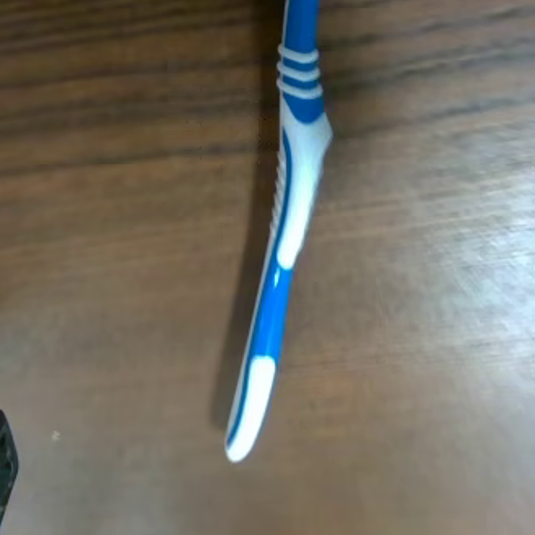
To be level with the blue toothbrush seen at <306, 134>, the gripper must still advance 0.040 m.
Relative to the jaws, the side-to-side position of the blue toothbrush seen at <306, 134> is 0.008 m right.
